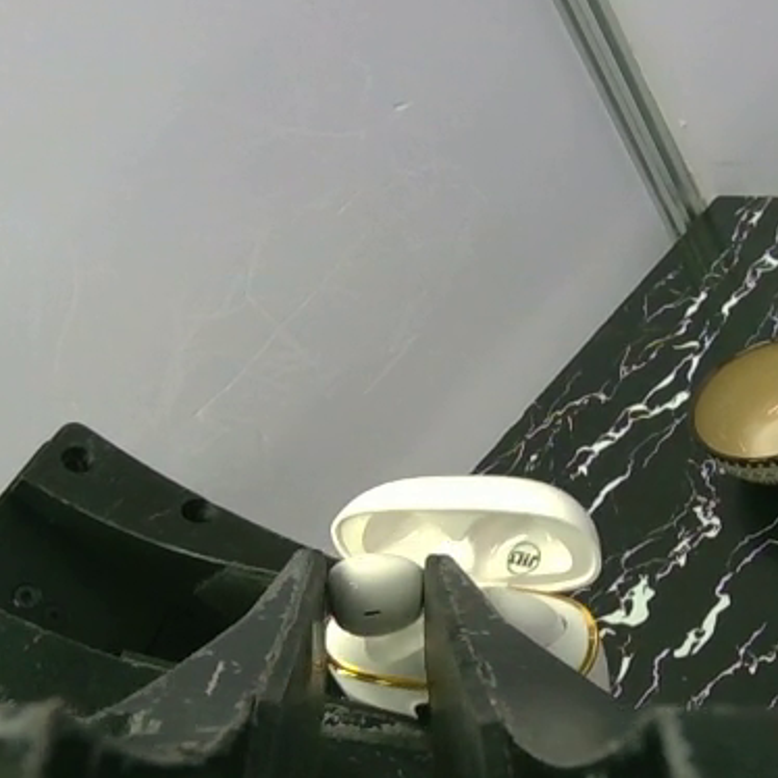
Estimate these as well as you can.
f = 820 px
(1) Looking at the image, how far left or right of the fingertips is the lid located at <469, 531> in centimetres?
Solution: 1.8 cm to the right.
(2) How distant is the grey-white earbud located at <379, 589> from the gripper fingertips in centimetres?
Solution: 0.6 cm.
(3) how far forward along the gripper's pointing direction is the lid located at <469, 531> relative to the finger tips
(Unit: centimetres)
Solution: 0.8 cm.
